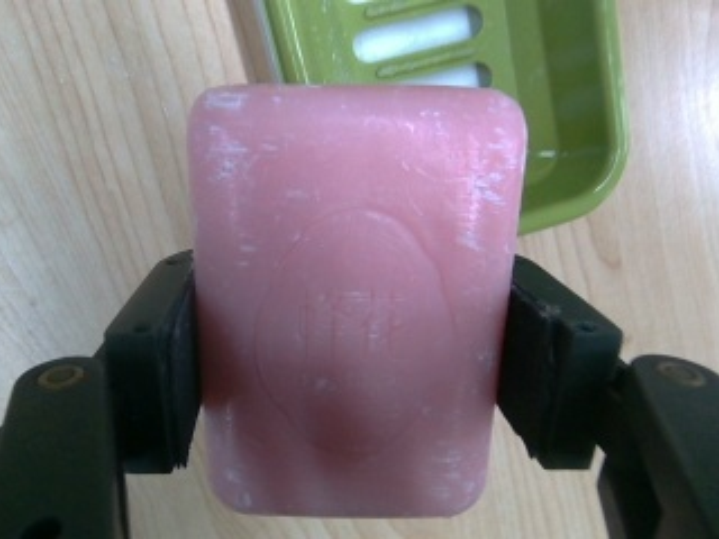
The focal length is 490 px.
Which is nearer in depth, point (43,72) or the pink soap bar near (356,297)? pink soap bar near (356,297)
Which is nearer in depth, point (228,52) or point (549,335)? point (549,335)
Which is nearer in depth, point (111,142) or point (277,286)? point (277,286)
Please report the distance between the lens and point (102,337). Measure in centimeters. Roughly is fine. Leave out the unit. 15
